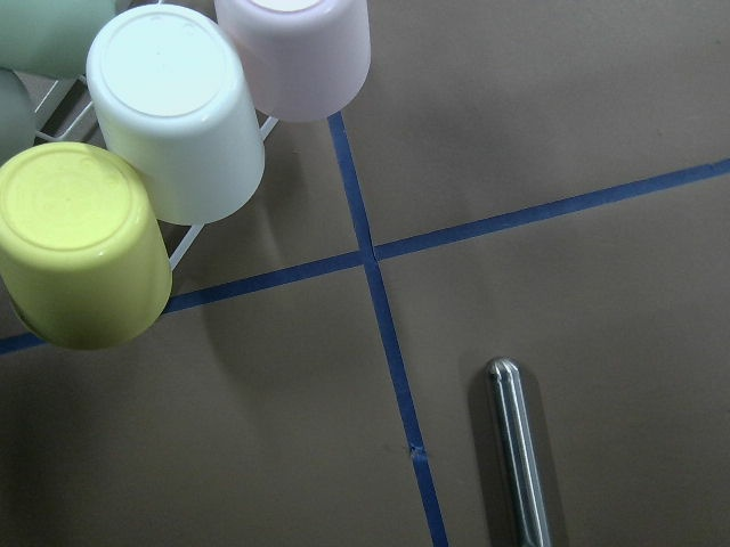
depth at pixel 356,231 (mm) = 349
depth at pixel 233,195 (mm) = 249
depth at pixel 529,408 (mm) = 348
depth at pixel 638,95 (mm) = 347
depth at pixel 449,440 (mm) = 348
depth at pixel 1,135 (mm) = 265
